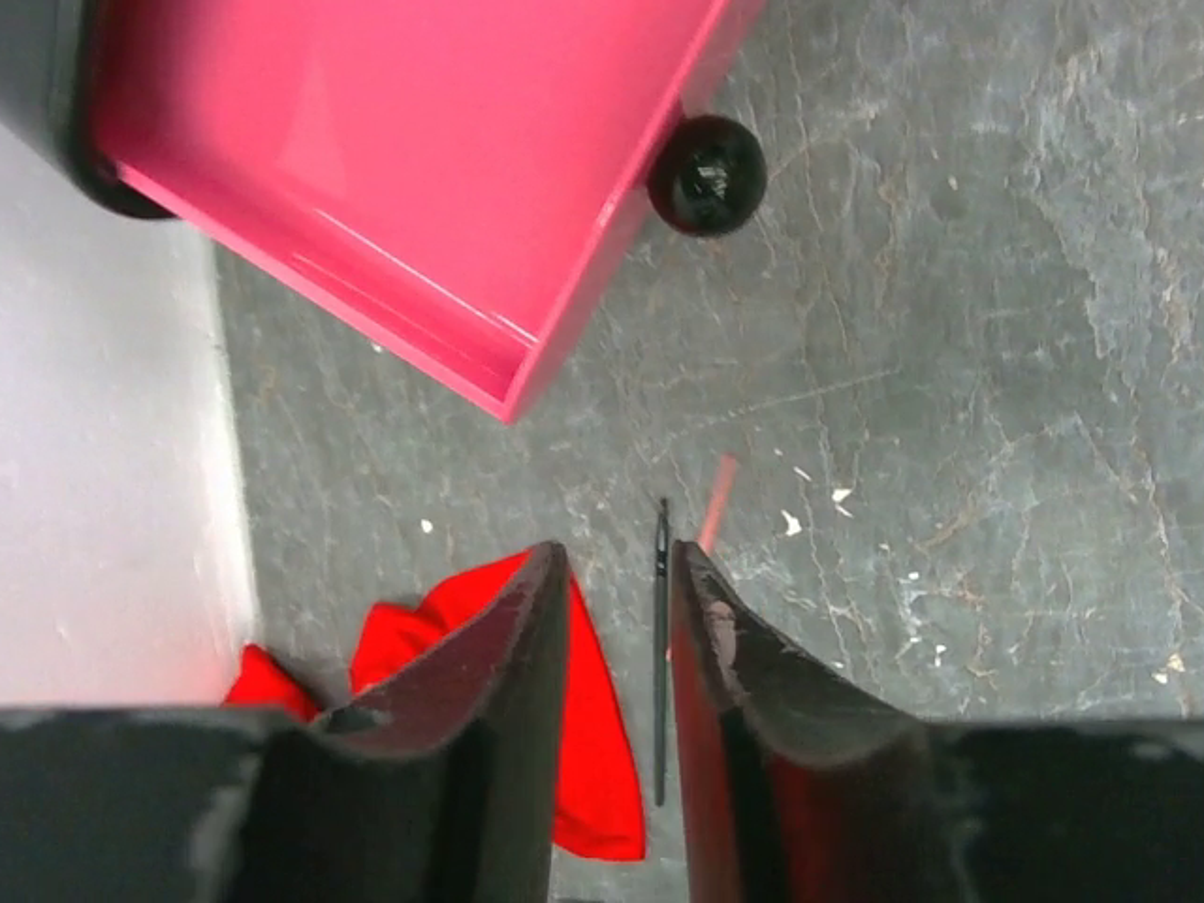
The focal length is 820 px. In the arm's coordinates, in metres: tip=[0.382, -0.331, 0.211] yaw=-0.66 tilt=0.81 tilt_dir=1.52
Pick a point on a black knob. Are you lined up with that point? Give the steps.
Black knob: at (706, 179)
Spot straight below the gripper: (880, 397)
Offset right in the image ≈ -0.016 m
Offset up in the image ≈ 0.071 m
Image right, in the arm's axes = (cos(yaw), sin(yaw)) = (cos(-0.66), sin(-0.66)) = (0.790, -0.613)
Image up, in the arm's axes = (-sin(yaw), cos(yaw)) = (0.613, 0.790)
Move = offset right · image right + offset up · image up = -0.016 · (0.790, -0.613) + 0.071 · (0.613, 0.790) = (0.031, 0.066) m
Target = tip + move = (0.382, -0.331) + (0.031, 0.066) = (0.413, -0.265) m
Distance to move = √(0.031² + 0.066²) = 0.073 m
Lined up (within 0.02 m)? 0.073 ≥ 0.02, so no
